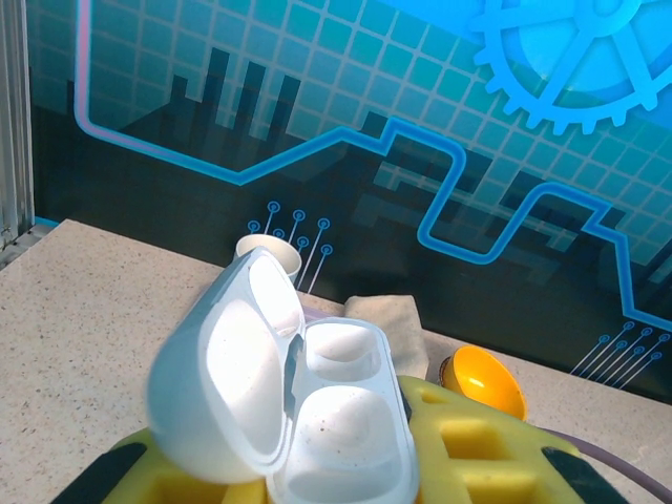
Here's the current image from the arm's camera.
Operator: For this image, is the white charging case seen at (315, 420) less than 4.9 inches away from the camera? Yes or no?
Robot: Yes.
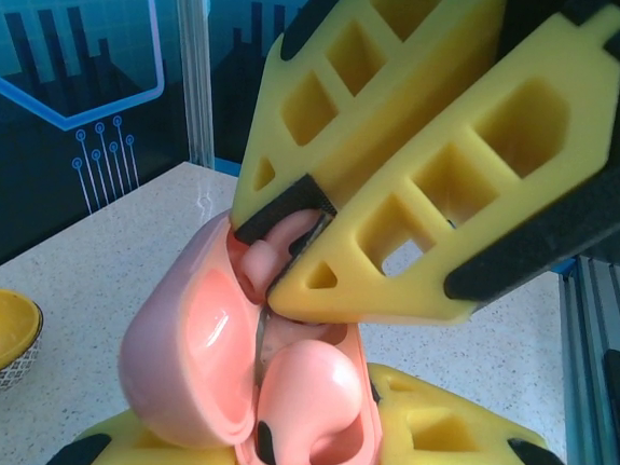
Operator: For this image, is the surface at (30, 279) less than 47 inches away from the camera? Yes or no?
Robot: Yes.
